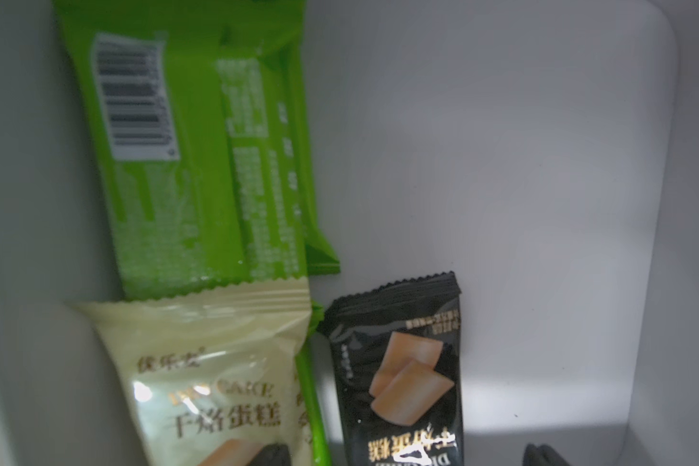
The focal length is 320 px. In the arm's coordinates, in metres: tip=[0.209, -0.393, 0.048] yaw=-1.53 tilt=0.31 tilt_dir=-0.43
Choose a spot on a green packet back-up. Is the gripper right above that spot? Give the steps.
Green packet back-up: pixel (187, 57)
Where the gripper would land: (381, 392)
Error right in the image: about -0.046 m
Error up in the image: about 0.097 m
Image right, in the arm's axes = (cos(yaw), sin(yaw)) = (cos(-1.53), sin(-1.53)) = (0.041, -0.999)
Image up, in the arm's axes = (-sin(yaw), cos(yaw)) = (0.999, 0.041)
Move = error right * image right + error up * image up = -0.046 * (0.041, -0.999) + 0.097 * (0.999, 0.041) = (0.095, 0.050) m
Goal = tip + move = (0.209, -0.393) + (0.095, 0.050) = (0.304, -0.343) m
Length of the move = sqrt(0.095^2 + 0.050^2) = 0.107 m
Lined up (within 0.02 m)? 0.107 >= 0.02, so no
